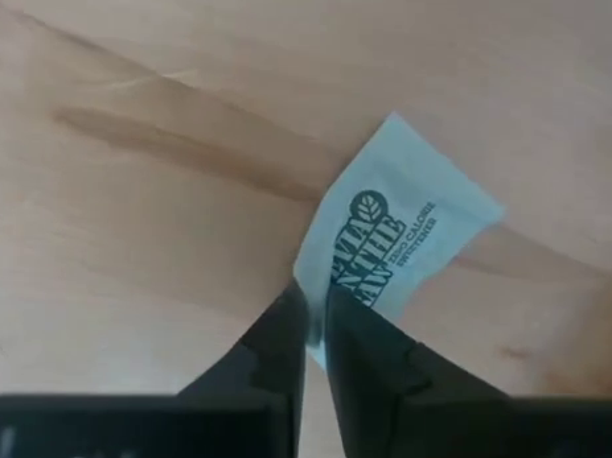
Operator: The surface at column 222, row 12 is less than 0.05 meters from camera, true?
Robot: No.
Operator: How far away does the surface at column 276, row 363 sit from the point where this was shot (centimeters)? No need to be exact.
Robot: Roughly 6 centimeters.
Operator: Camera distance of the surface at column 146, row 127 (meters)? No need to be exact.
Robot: Roughly 0.09 meters.
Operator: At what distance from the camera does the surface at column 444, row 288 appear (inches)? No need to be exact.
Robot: Roughly 5 inches.
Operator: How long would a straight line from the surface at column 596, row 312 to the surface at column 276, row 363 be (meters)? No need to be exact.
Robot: Roughly 0.11 meters.
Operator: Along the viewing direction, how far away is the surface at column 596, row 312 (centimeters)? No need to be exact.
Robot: Roughly 13 centimeters.
